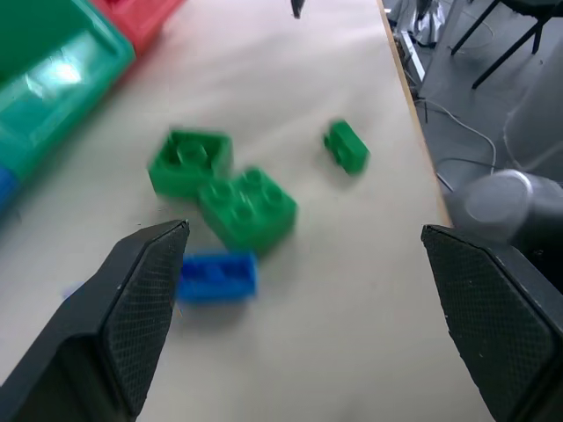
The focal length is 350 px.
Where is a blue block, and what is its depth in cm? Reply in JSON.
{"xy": [217, 276], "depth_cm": 13.6}
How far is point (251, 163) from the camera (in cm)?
19.2
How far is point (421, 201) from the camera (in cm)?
17.1
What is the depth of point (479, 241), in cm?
8.2
